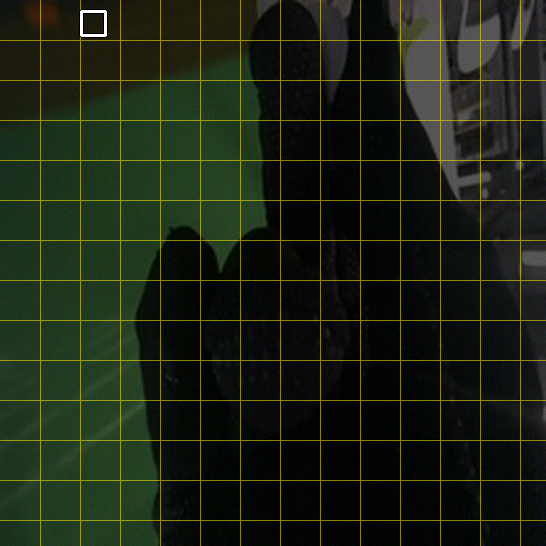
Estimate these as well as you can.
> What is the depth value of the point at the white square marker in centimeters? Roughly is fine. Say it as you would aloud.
Twenty-one centimetres.
